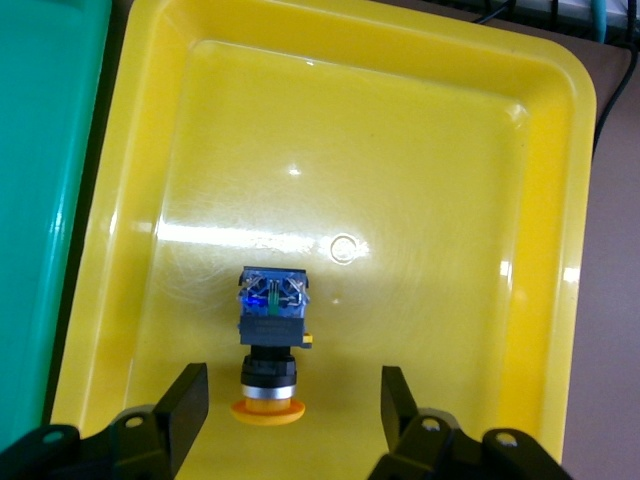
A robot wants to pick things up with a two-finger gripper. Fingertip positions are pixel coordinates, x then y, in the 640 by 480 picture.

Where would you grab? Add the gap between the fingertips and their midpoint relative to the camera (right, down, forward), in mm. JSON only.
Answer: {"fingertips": [[221, 336], [328, 341]], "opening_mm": 60, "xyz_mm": [-26, 54, 216]}

